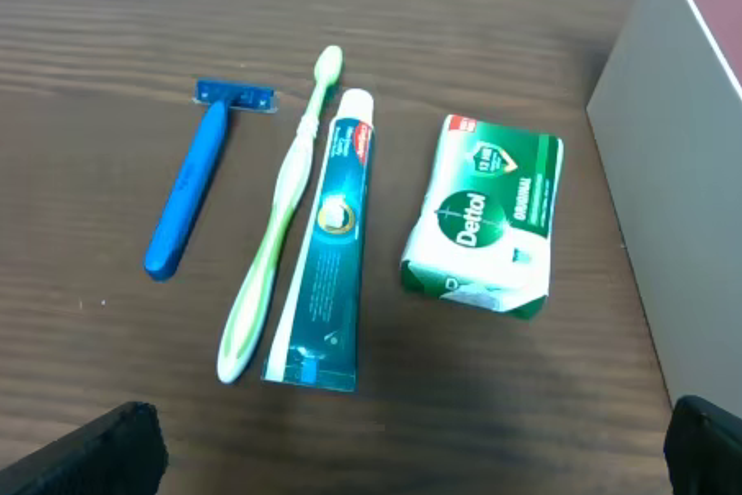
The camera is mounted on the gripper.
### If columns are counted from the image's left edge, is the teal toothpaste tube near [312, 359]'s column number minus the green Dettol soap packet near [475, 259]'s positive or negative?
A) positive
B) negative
B

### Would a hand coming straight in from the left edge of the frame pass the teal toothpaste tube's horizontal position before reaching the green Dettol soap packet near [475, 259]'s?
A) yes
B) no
A

